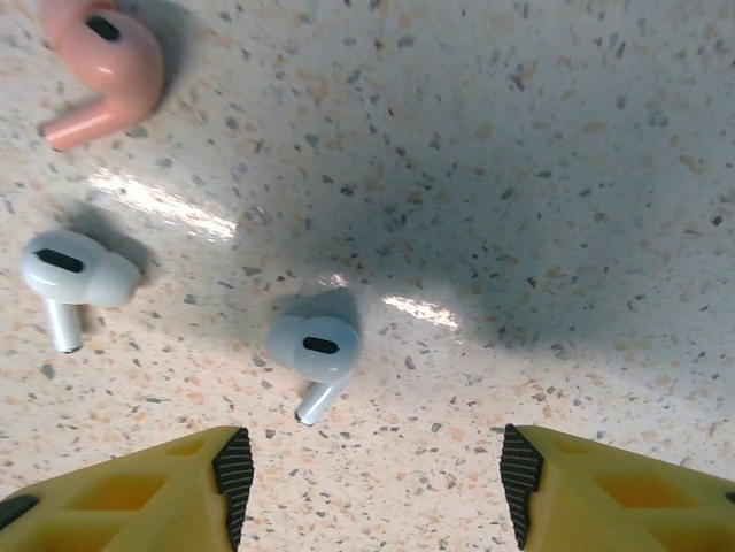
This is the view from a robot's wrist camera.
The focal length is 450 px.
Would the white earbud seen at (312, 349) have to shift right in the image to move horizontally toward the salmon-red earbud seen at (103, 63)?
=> No.
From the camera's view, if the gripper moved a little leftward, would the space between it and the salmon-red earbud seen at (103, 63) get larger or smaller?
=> Smaller.
